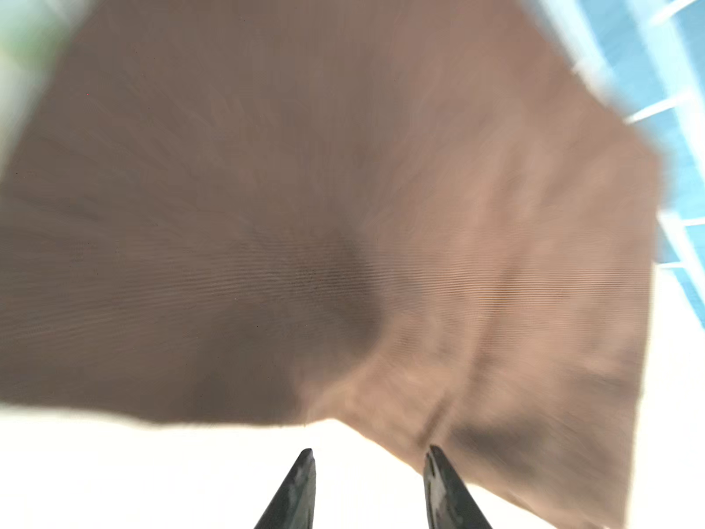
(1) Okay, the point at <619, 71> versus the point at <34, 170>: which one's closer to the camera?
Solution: the point at <34, 170>
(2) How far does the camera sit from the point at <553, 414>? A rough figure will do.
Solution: about 0.15 meters
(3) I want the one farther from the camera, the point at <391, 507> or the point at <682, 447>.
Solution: the point at <682, 447>
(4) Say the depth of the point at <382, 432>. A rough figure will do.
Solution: about 0.16 meters
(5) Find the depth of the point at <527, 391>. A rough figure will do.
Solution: about 0.15 meters
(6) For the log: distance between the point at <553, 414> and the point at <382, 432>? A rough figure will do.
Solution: about 0.10 meters
